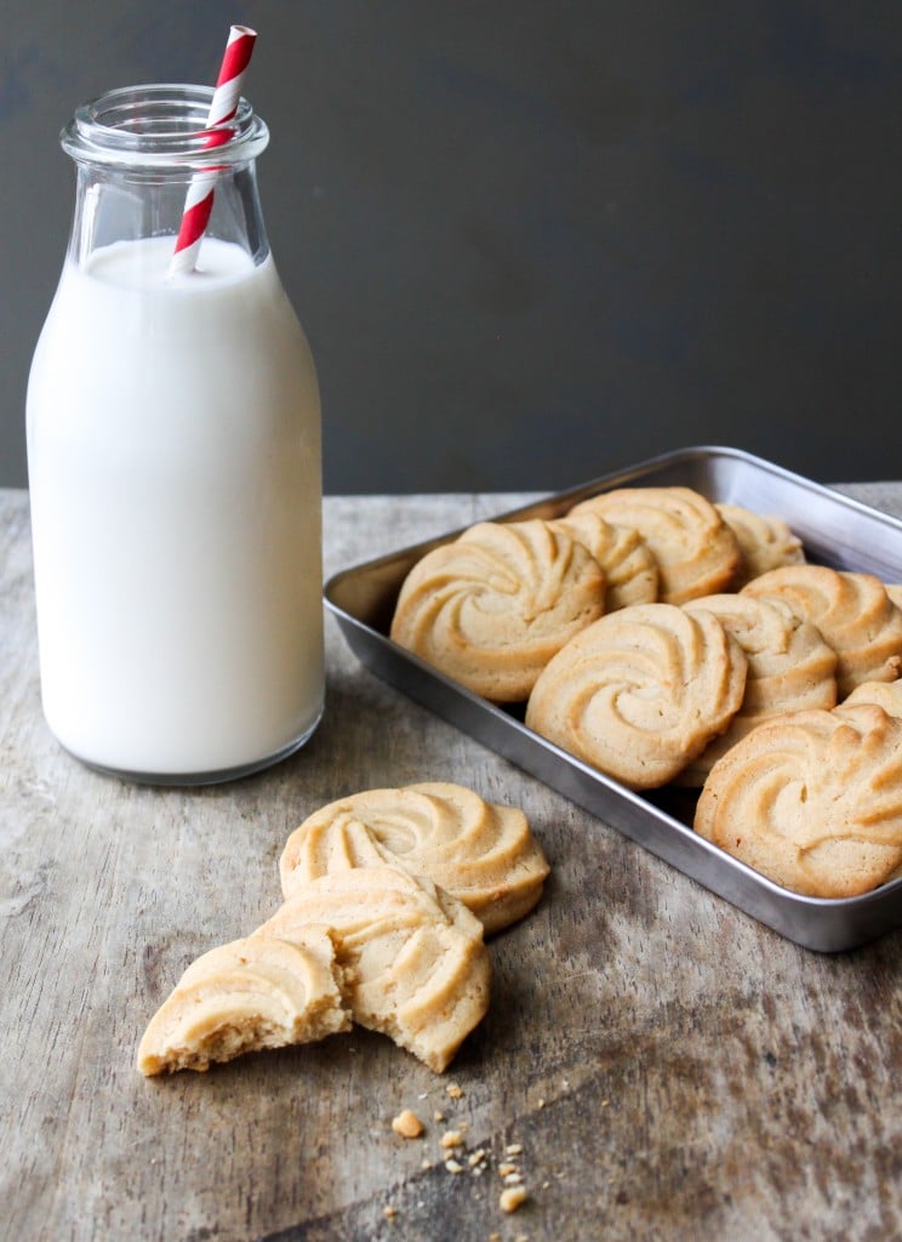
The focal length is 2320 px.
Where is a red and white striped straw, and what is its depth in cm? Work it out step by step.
Location: (209, 177)
Opposite edges: (176, 274), (246, 27)
Size in the image = √((246 − 176)² + (274 − 27)²) = 257 px
True size ≈ 5.3 cm
Distance from the camera = focal length × true size ÷ size in the image = 2320 × 5.3 ÷ 257 = 47.8 cm
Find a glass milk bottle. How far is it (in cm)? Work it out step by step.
Location: (171, 463)
Opposite edges: (157, 86), (187, 781)
Size in the image = √((187 − 157)² + (781 − 86)²) = 696 px
True size ≈ 15.0 cm
Distance from the camera = focal length × true size ÷ size in the image = 2320 × 15.0 ÷ 696 = 50.0 cm
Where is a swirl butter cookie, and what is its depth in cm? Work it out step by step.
Location: (426, 845)
Opposite edges: (297, 829), (547, 864)
Size in the image = √((547 − 297)² + (864 − 829)²) = 252 px
True size ≈ 5.3 cm
Distance from the camera = focal length × true size ÷ size in the image = 2320 × 5.3 ÷ 252 = 48.8 cm
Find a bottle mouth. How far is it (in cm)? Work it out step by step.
Location: (161, 127)
Opposite edges: (64, 127), (268, 134)
Size in the image = √((268 − 64)² + (134 − 127)²) = 204 px
True size ≈ 4.2 cm
Distance from the camera = focal length × true size ÷ size in the image = 2320 × 4.2 ÷ 204 = 47.8 cm
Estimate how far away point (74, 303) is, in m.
0.491
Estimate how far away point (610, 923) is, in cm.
48.9
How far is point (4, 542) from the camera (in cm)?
65.9
